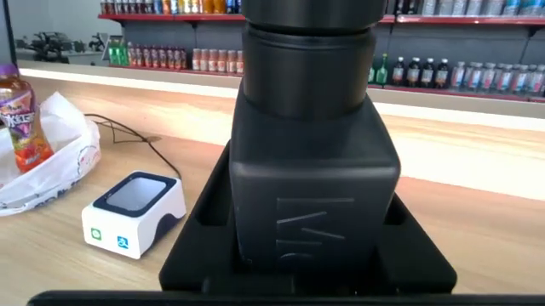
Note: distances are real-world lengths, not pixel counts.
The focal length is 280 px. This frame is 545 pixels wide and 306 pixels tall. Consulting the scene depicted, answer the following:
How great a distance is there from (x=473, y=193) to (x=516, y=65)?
1414 millimetres

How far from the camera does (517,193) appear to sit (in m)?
0.514

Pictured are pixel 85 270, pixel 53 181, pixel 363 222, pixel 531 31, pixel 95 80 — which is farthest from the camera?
pixel 531 31

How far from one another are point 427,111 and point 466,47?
1550 millimetres

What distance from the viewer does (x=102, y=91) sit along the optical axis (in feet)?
2.449

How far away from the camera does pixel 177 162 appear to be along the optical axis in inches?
23.88

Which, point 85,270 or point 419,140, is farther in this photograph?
point 419,140

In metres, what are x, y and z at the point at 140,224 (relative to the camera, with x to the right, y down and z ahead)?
(-0.168, 0.091, 0.354)

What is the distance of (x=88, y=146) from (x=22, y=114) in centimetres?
14.7

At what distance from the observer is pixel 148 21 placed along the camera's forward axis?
221.0 cm

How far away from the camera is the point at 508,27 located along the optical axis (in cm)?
150.7

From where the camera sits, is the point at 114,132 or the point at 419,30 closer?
the point at 114,132

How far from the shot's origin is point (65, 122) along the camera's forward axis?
1.838 feet

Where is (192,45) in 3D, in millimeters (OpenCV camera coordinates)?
(-628, -863, 2193)

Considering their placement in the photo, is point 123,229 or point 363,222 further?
point 123,229

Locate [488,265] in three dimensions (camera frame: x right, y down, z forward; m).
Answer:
(0.290, 0.150, 0.371)

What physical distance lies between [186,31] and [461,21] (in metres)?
1.834

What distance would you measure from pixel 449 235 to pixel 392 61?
61.11 inches

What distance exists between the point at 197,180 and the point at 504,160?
559 mm

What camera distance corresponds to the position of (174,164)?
0.601m

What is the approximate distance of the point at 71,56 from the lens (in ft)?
9.797

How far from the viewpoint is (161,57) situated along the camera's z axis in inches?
81.34

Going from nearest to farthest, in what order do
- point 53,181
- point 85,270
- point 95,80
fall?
point 85,270
point 53,181
point 95,80
